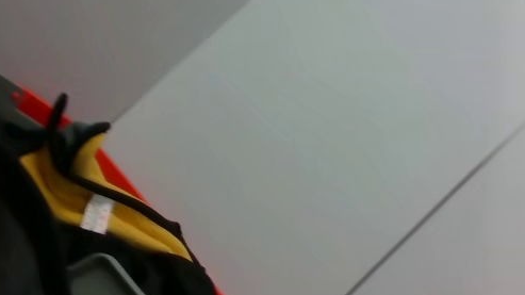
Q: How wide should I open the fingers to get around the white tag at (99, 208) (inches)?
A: 0.8 in
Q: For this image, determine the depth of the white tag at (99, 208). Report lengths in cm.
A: 55.5 cm
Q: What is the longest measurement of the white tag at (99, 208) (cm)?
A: 3.0 cm
